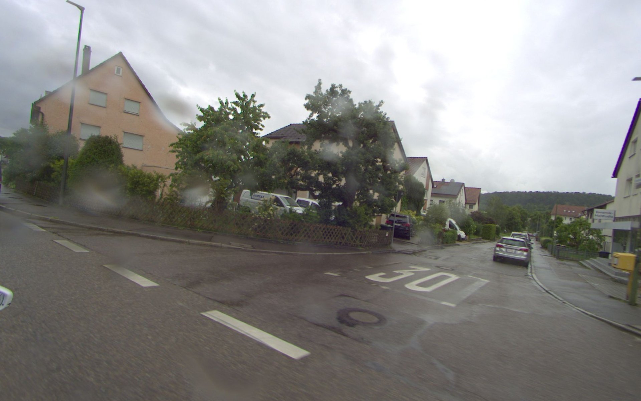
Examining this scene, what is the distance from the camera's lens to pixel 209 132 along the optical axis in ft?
51.4

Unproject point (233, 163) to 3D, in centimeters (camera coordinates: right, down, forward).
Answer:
(-380, -188, 1414)

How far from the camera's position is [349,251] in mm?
13849

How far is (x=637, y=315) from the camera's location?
26.0 feet

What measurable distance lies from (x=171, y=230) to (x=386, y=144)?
9.95 m

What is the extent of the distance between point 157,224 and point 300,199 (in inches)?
550

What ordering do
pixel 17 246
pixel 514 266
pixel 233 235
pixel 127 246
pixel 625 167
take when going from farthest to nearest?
pixel 625 167 → pixel 514 266 → pixel 233 235 → pixel 127 246 → pixel 17 246

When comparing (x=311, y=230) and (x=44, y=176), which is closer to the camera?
(x=311, y=230)

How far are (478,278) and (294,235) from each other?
22.1ft

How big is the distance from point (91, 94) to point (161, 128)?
521cm

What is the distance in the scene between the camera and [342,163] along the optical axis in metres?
14.4

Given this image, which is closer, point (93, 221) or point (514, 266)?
point (93, 221)

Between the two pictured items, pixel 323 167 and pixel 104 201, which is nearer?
pixel 104 201

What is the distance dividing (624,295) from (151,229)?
16.0m

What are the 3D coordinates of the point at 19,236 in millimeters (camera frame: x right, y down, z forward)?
(-7140, 622, 7789)

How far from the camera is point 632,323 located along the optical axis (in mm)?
7049

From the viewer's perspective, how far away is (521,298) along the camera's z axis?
862 cm

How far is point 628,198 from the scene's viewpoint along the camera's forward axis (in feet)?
72.1

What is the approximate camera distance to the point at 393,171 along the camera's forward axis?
53.3ft

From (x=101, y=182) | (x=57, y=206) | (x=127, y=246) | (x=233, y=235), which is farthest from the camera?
(x=57, y=206)

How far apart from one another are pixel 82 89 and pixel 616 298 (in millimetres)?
32175

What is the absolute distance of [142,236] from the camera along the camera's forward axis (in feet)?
33.1

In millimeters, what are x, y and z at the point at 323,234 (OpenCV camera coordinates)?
(51, 1034, 14066)
